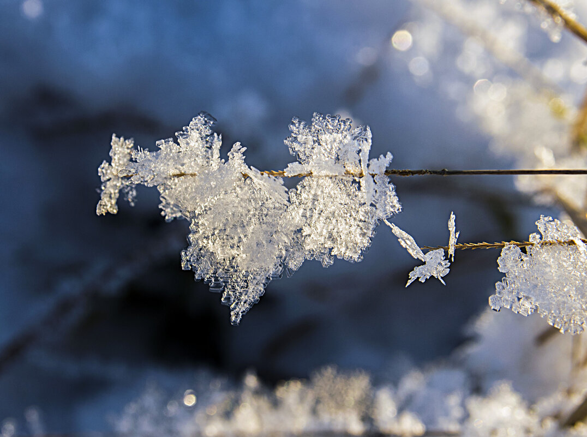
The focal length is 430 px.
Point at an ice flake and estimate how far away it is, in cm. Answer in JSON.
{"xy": [335, 191], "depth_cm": 5.9}
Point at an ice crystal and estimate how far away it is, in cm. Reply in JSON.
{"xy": [259, 202], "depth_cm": 6.0}
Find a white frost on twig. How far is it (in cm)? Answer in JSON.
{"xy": [452, 237], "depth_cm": 5.7}
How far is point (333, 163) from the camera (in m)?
0.06
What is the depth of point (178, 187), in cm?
6.0
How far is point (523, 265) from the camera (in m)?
0.06
